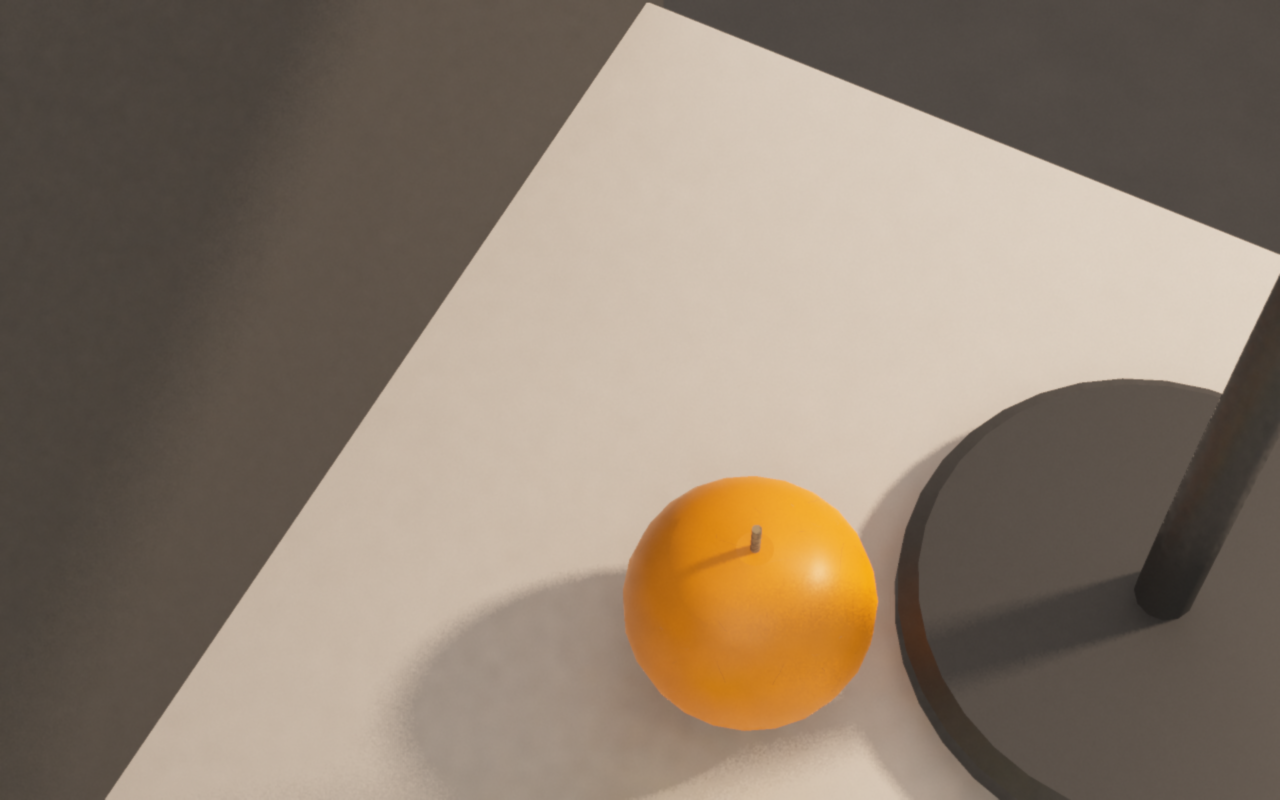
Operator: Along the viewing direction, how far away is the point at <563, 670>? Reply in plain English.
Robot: 58.6 cm or so.
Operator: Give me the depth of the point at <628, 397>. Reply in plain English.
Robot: Roughly 62.9 cm from the viewpoint.
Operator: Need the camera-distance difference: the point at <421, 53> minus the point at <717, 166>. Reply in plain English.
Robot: Estimated -11.5 cm.
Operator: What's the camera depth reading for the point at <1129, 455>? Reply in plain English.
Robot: Depth: 59.9 cm.
